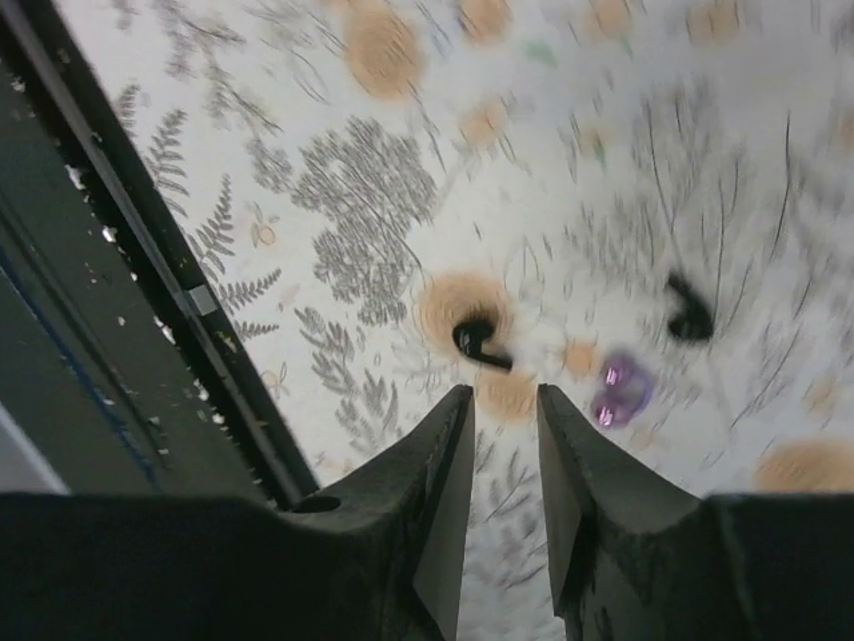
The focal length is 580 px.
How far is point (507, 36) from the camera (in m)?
0.201
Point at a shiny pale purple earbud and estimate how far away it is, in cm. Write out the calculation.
Location: (622, 399)
Opposite edges: (603, 386), (649, 398)
Apparent size = √((649 − 603)² + (398 − 386)²) = 48 px
True size ≈ 2.1 cm
Distance = focal length × true size ÷ apparent size = 580 × 2.1 ÷ 48 = 25.4 cm
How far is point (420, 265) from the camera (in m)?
0.242
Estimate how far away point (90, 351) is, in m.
0.285
